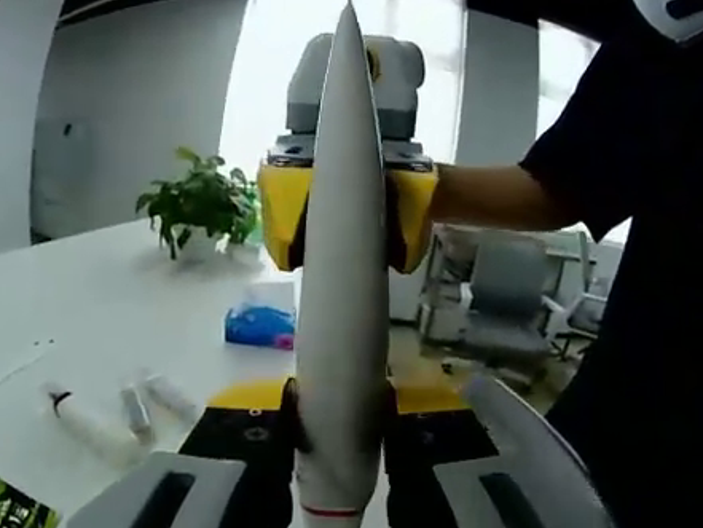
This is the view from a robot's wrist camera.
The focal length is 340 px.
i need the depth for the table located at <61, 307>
I'd say 52.9 cm.
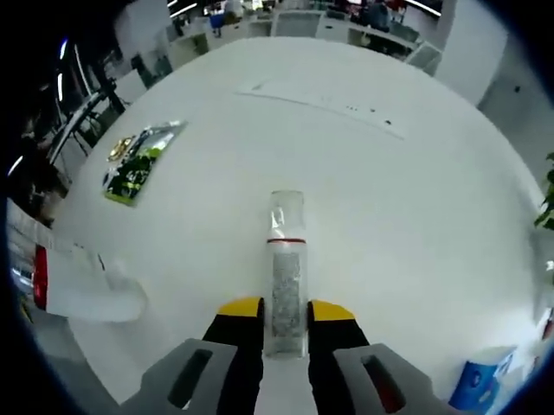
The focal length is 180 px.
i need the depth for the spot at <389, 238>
I'd say 15.2 cm.
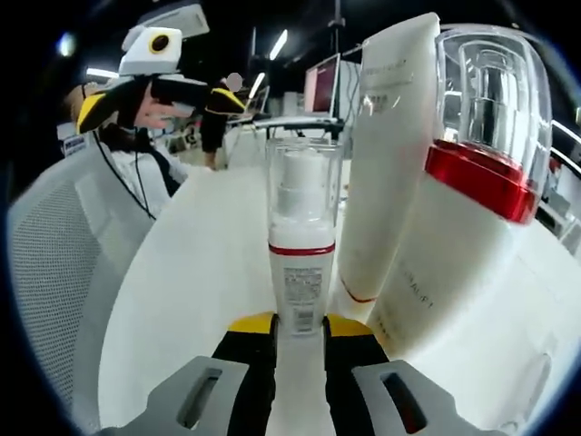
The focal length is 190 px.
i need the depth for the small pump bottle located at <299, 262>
I'd say 7.3 cm.
